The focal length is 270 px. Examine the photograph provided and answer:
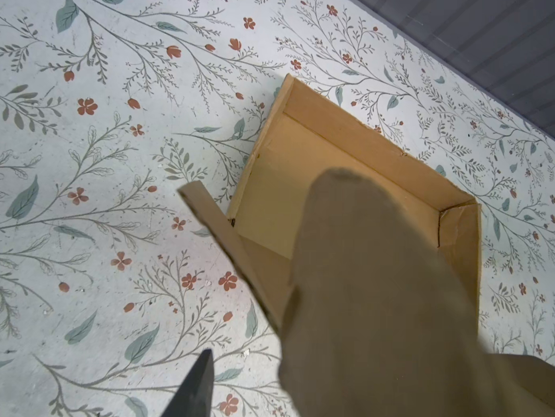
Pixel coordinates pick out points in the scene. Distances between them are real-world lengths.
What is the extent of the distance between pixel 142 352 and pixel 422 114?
1.534ft

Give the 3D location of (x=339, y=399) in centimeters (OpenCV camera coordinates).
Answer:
(1.6, 4.7, 7.1)

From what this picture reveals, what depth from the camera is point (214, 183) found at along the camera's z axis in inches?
10.58

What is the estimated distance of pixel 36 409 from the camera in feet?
0.584

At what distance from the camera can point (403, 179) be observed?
355mm

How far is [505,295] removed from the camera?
0.404 metres

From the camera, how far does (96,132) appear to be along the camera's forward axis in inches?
9.27

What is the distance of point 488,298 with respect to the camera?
38.8cm

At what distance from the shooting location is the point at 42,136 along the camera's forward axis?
8.58 inches

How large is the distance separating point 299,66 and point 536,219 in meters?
0.475

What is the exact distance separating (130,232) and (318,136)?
23.0 cm

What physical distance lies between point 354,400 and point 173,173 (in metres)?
0.228

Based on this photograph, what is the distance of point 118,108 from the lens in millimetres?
248

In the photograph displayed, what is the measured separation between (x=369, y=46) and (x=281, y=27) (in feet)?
0.492

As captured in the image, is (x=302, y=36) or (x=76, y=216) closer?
(x=76, y=216)

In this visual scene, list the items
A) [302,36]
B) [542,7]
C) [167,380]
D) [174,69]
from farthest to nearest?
[542,7], [302,36], [174,69], [167,380]

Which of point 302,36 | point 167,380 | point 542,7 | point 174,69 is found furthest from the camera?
point 542,7

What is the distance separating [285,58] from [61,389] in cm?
37.9

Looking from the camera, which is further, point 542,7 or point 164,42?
point 542,7

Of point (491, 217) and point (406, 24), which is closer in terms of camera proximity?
point (491, 217)

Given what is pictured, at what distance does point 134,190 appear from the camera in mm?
237

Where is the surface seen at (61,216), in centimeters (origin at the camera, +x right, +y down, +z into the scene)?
(-17.6, 0.6, 21.0)

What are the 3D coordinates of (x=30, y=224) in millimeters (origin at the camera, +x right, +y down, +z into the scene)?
(-194, 12, 201)
